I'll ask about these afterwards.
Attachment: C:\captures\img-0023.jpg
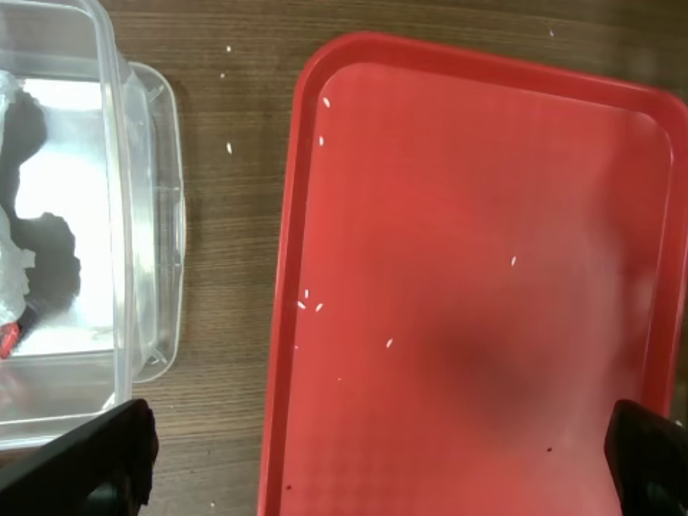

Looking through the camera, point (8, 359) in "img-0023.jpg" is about 28.8 cm away.
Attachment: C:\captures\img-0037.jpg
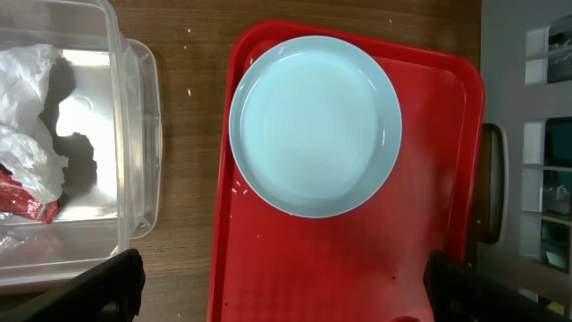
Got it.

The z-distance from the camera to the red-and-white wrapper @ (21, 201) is 24.9 cm.
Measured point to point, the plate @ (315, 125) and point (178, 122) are 14.2 cm apart.
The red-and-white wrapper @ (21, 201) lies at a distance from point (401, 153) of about 38.2 cm.
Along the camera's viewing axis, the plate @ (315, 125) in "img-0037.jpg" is 31.6 cm out.
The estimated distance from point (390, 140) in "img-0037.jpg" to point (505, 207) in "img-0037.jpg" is 16.1 cm.
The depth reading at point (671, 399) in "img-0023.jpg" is 34.6 cm.
